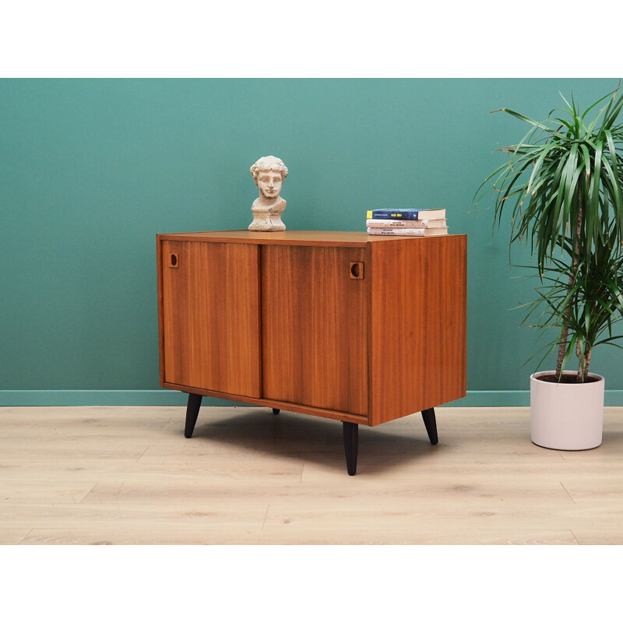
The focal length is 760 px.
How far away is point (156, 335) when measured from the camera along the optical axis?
3756 mm

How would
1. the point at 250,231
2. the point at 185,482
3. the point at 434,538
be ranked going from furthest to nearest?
the point at 250,231 → the point at 185,482 → the point at 434,538

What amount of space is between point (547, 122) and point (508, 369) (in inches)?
46.1

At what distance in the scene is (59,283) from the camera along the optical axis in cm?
375

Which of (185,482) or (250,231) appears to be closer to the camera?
(185,482)

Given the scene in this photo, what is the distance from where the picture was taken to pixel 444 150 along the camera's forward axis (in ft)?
11.7

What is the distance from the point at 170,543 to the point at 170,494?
0.39 metres

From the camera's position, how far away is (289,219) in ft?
12.0

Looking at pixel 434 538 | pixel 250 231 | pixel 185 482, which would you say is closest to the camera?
pixel 434 538

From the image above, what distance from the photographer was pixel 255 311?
118 inches

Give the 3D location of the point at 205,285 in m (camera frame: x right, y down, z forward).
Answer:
(-0.44, -0.11, 3.15)

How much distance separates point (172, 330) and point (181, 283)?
0.70ft

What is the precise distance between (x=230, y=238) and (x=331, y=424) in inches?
39.9

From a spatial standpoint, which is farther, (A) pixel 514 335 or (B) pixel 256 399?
(A) pixel 514 335

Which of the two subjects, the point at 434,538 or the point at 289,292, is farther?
the point at 289,292

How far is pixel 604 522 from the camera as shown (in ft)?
7.72

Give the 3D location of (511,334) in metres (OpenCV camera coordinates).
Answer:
(0.96, 0.11, 3.65)

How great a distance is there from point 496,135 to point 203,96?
4.58 ft

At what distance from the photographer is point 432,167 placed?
141 inches

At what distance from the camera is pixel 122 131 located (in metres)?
3.67

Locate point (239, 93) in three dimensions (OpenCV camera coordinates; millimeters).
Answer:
(-342, -1032, 3609)

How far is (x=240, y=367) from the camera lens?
3076 millimetres

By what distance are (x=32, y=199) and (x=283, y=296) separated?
157 centimetres
